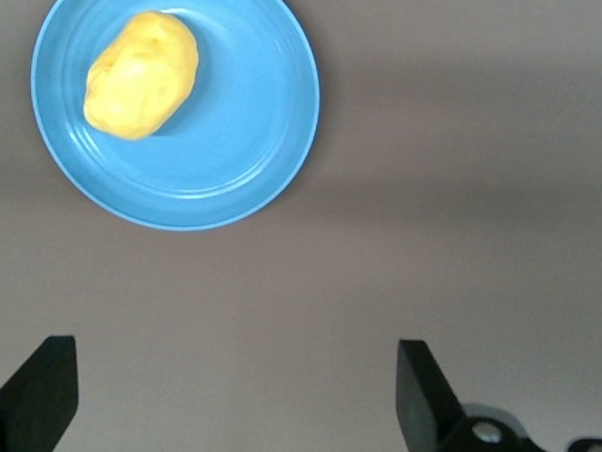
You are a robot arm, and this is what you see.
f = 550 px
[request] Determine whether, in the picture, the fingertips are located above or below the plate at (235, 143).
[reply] below
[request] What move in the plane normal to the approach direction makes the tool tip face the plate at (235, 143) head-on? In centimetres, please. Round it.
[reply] 2 to the left / 4 up
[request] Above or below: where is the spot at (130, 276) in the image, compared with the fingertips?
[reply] above
